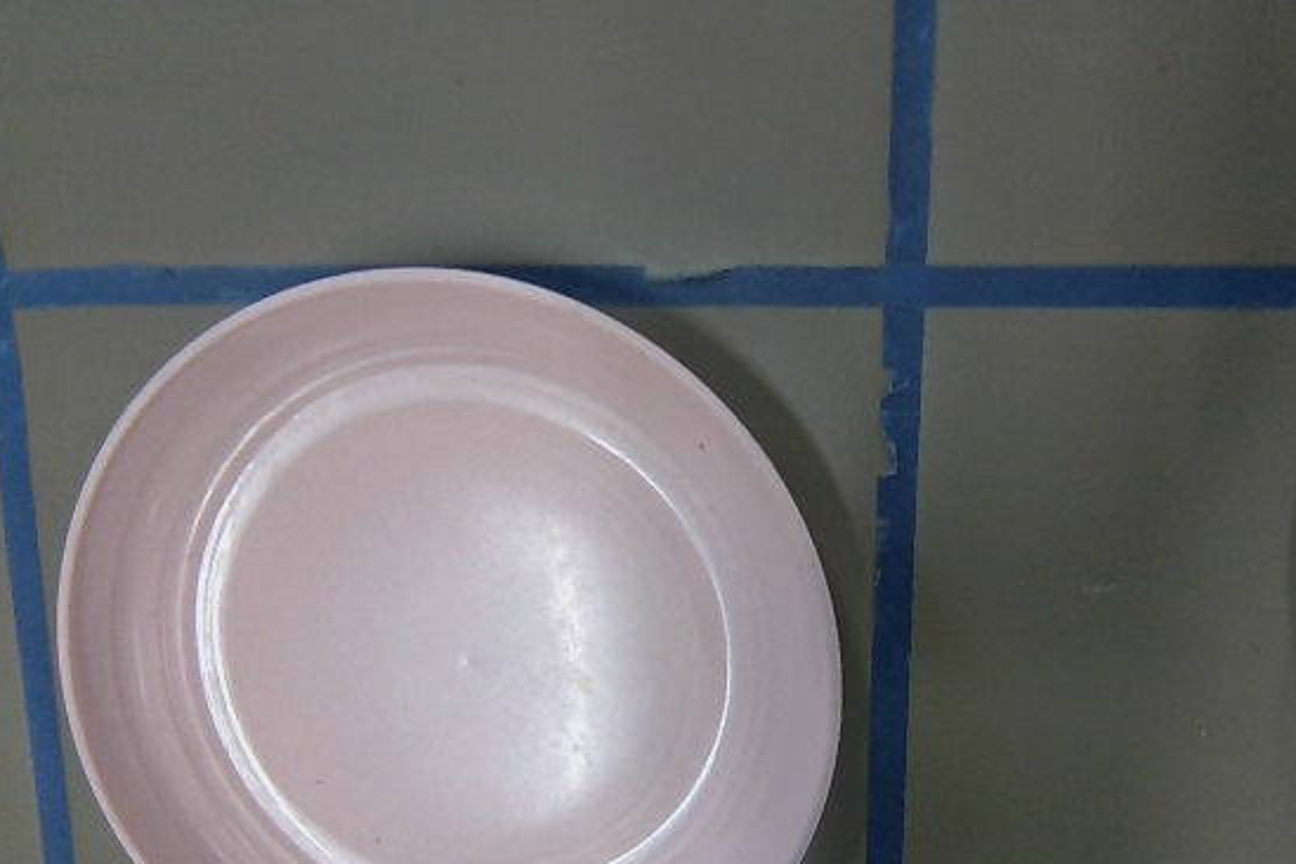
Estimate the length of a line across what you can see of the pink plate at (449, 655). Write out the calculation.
Actual size ≈ 20.2 cm
Opposite edges: (64, 693), (831, 613)
Size in the image = sqrt((831 - 64)^2 + (693 - 613)^2) = 771 px
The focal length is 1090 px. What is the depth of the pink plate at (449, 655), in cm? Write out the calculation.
Depth = focal length * actual size / size in the image = 1090 * 20.2 / 771 = 28.6 cm
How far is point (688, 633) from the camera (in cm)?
28.8
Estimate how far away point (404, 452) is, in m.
0.286
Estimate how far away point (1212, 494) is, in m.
0.269
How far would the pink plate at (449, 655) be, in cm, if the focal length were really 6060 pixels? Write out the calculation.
Depth = focal length * actual size / size in the image = 6060 * 20.2 / 771 = 158.8 cm
